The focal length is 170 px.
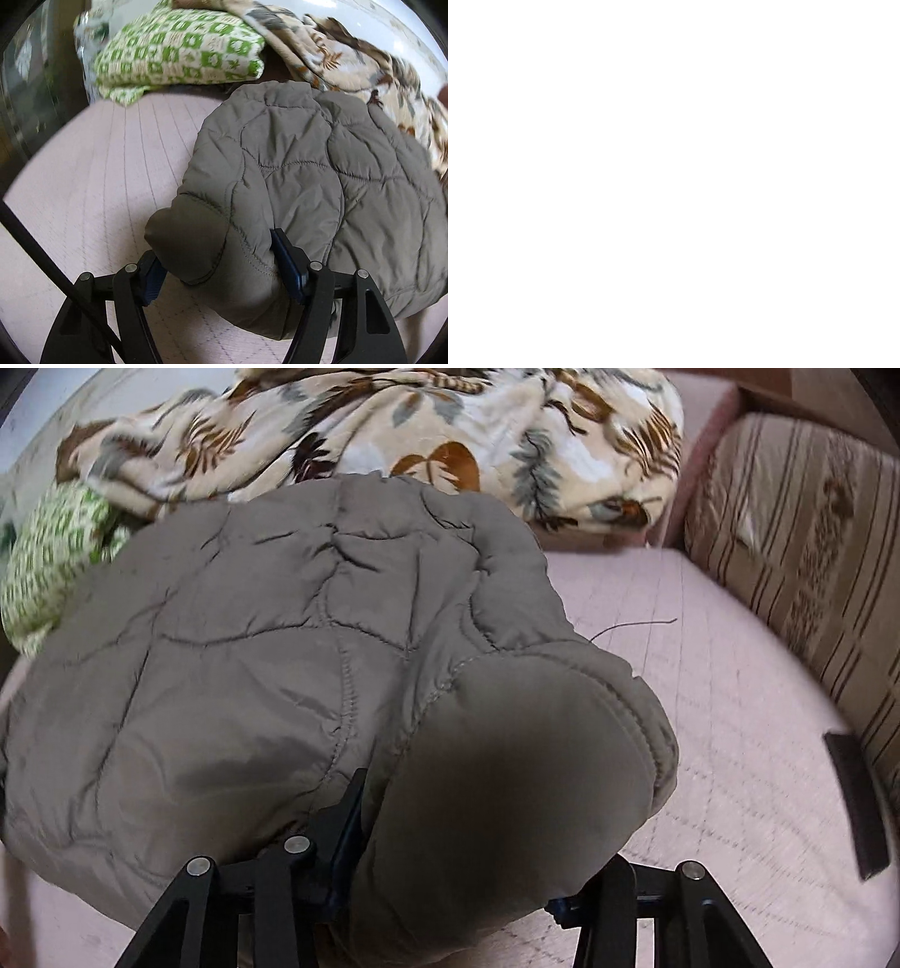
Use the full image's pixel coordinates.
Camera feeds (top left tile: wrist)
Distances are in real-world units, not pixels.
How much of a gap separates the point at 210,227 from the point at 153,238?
0.033 meters

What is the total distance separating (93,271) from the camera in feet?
0.421

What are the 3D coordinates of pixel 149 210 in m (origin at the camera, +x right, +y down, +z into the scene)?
(-0.086, 0.027, 0.189)

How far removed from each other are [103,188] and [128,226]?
0.272ft

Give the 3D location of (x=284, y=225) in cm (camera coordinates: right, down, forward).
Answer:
(4.2, 2.6, 11.2)

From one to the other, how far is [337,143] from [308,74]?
0.822 ft

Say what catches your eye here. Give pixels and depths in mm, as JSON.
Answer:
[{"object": "grey-brown quilted puffer jacket", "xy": [322, 168], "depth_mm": 128}, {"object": "green-and-white patterned blanket", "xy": [179, 50], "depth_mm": 271}, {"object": "pale pink quilted bed cover", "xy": [98, 168], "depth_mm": 231}]

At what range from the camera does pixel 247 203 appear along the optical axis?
0.333 ft

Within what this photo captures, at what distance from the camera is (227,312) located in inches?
3.19

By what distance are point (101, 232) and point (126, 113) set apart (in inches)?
12.21

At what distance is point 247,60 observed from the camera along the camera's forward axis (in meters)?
0.259

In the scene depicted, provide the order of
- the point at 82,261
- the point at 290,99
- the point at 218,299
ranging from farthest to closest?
the point at 290,99
the point at 82,261
the point at 218,299

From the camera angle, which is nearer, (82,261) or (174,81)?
(82,261)

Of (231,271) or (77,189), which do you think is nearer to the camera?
(231,271)

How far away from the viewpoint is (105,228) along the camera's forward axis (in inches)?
6.51

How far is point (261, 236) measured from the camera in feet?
0.303

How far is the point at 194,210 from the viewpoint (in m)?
0.098

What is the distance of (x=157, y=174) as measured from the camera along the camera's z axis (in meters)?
0.227
